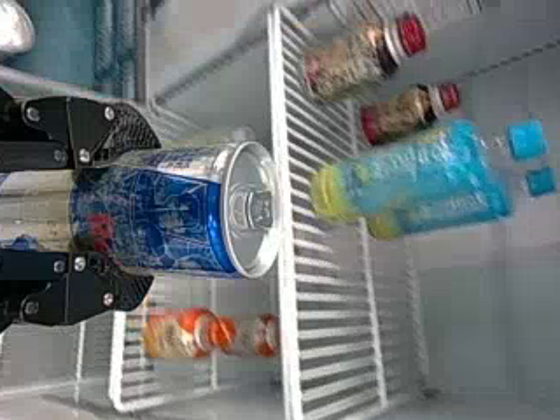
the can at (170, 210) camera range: 6 in
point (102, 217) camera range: 6 in
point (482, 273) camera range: 22 in
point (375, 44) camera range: 15 in
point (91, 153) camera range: 6 in
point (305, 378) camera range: 14 in
